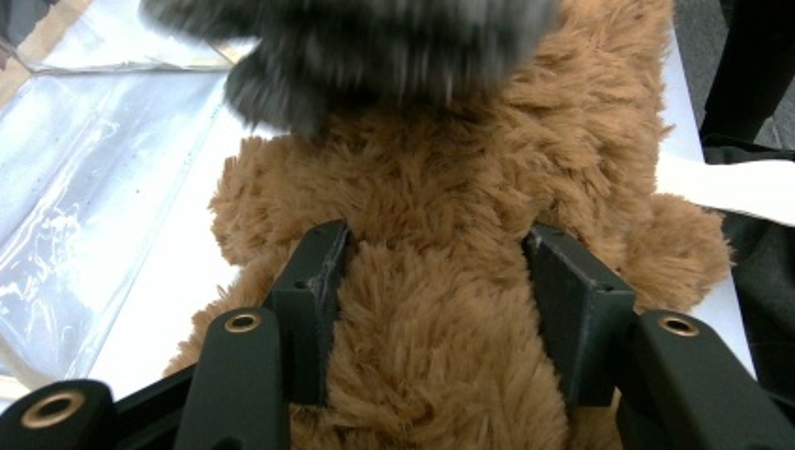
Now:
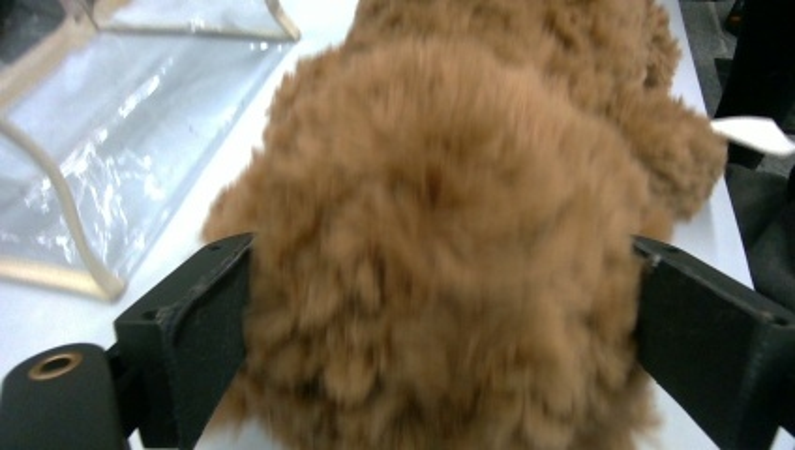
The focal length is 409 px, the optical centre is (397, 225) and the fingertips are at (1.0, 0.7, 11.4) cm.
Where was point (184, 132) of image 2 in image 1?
[132, 193]
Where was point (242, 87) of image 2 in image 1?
[190, 132]
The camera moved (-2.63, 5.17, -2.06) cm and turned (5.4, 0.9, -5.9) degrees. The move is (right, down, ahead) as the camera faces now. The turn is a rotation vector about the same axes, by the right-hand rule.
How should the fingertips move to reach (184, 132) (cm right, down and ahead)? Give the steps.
Same point in image 1: (132, 193)
Lens distortion: small
Without the rotation = (132, 193) rotated by (-5.4, -0.9, 5.9) degrees = (127, 204)
Shift in y = 204 - 132 = 72 px
Pixels from centre = 204 - 225 = -21 px
Depth = (focal length * move down - pixels from centre * move ahead) / shift = (409 * 5.17 - (-21) * (-2.06)) / 72 = (2114.53 - 43.26) / 72 = 2071.27 / 72 = 28.8 cm
Right of the camera = (x - centre x) * depth / focal length = (184 - 397) * 28.8 / 409 = -15.0 cm
Down from the camera = (y - centre y) * depth / focal length = (132 - 225) * 28.8 / 409 = -6.5 cm
From the fingertips = (right, down, depth) - fingertips = (-15.0, -6.5, 28.8) - (1.0, 0.7, 11.4) = (-16.0, -7.2, 17.4) cm
If I closed now, would that point be between the fingertips? no
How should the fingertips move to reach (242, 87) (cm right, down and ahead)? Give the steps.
Same point in image 1: (190, 132)
Lens distortion: small
Without the rotation = (190, 132) rotated by (-5.4, -0.9, 5.9) degrees = (195, 150)
Shift in y = 150 - 87 = 63 px
Pixels from centre = 150 - 225 = -75 px
Depth = (focal length * move down - pixels from centre * move ahead) / shift = (409 * 5.17 - (-75) * (-2.06)) / 63 = (2114.53 - 154.5) / 63 = 1960.03 / 63 = 31.1 cm
Right of the camera: about -11.9 cm
Down from the camera: about -10.6 cm
From the fingertips = (right, down, depth) - fingertips = (-11.9, -10.6, 31.1) - (1.0, 0.7, 11.4) = (-12.9, -11.3, 19.7) cm
If I closed now, would that point be between the fingertips? no
